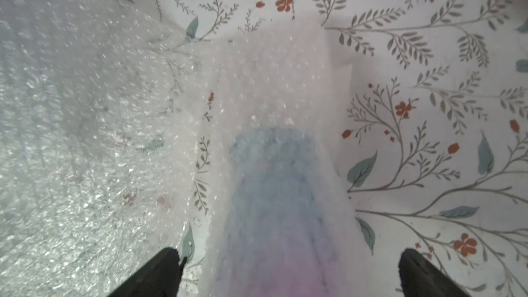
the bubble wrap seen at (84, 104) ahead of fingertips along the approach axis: 0.149 meters
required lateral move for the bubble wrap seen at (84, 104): left
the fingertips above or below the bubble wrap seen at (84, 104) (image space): below
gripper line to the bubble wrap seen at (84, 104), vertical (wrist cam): 0.011 meters up
